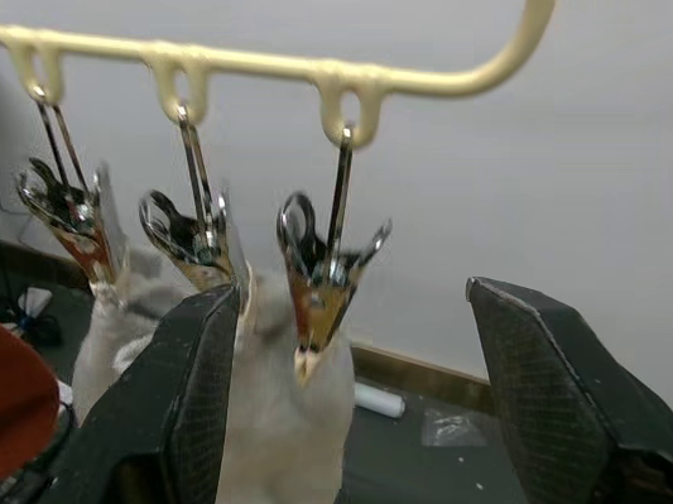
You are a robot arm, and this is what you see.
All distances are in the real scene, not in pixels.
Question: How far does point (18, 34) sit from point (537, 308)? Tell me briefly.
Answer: The straight-line distance between point (537, 308) and point (18, 34) is 215 millimetres.

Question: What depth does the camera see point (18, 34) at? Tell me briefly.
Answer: Measured from the camera, point (18, 34) is 187 millimetres away.

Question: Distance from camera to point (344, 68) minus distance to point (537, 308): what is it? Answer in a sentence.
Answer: The depth gap between point (537, 308) and the farther point (344, 68) is 86 millimetres.

